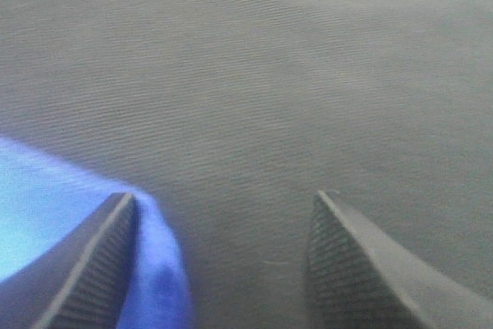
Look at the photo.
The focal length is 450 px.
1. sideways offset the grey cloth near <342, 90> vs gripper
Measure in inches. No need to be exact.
Right 2 in
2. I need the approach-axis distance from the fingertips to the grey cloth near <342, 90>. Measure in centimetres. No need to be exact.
10 cm
